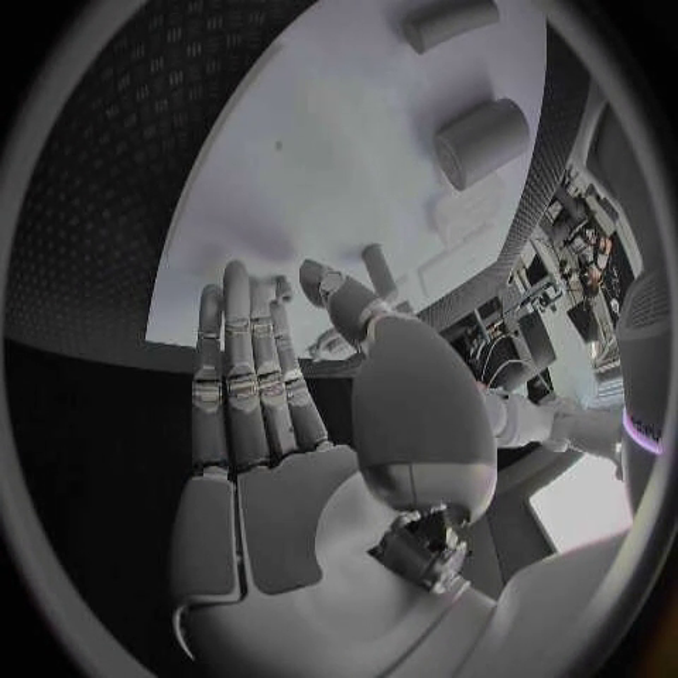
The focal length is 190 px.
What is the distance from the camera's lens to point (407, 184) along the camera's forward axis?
112 mm

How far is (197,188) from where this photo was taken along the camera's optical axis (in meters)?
0.068

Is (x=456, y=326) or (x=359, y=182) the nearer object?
(x=359, y=182)

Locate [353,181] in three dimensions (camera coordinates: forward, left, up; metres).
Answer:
(0.101, -0.012, 0.076)

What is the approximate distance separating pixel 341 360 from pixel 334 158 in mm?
397

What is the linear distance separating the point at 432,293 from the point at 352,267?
0.655ft

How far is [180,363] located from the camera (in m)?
0.209

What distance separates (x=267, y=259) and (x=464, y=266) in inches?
10.77

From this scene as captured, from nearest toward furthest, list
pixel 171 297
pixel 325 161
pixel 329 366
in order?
pixel 325 161 → pixel 171 297 → pixel 329 366

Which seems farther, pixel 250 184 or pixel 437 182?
pixel 437 182

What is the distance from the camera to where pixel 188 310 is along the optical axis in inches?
5.15

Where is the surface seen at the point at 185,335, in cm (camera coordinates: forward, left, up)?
(15.4, 14.5, 0.1)

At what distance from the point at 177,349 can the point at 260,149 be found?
0.211 metres

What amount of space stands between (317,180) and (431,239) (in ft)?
0.457

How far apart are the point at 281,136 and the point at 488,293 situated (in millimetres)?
642

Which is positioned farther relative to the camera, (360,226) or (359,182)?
(360,226)

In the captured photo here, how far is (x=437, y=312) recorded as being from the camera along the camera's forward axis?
0.426m

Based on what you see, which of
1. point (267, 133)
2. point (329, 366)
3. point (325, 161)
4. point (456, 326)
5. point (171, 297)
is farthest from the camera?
point (456, 326)

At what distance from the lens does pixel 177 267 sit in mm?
96

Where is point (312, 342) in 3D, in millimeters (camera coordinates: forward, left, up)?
(291, 31, -7)

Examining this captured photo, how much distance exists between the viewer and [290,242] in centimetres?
12.2

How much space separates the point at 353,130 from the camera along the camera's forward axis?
0.249 feet

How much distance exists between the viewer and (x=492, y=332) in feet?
3.366
